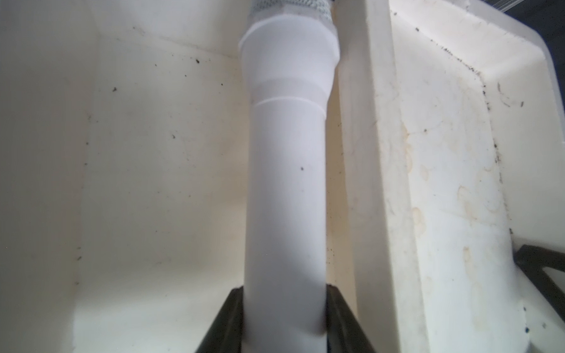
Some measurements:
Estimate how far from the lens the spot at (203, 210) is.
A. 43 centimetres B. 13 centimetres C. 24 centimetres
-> B.
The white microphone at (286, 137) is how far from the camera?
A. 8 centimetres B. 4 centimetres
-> A.
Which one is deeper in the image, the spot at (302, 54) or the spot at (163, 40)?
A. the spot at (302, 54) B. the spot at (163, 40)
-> B.
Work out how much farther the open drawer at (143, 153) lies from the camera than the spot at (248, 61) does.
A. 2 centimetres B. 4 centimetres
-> B.
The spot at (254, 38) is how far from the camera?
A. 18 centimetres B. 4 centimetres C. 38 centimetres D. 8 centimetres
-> D.
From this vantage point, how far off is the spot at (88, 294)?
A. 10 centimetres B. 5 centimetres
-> A.
